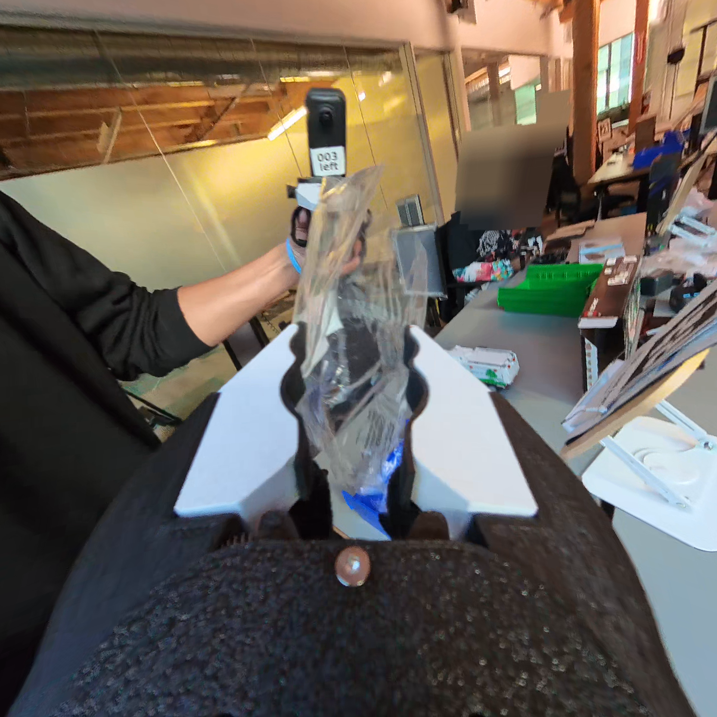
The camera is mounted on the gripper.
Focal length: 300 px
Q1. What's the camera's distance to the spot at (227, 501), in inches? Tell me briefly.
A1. Roughly 2.5 in.

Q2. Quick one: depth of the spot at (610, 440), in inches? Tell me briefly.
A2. Roughly 18.5 in from the viewpoint.

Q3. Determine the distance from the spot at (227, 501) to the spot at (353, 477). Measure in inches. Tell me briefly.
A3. Just about 4.3 in.

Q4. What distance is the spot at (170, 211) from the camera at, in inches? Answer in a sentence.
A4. It's roughly 70.2 in from the lens.

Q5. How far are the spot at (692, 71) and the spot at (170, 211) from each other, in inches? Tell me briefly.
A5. About 321.5 in apart.

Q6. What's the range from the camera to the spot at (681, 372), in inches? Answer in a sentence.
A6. It's about 11.6 in away.

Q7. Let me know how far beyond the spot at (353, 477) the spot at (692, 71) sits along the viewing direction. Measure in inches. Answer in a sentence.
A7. That's about 185.9 in.

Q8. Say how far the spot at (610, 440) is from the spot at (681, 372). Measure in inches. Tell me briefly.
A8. 8.8 in

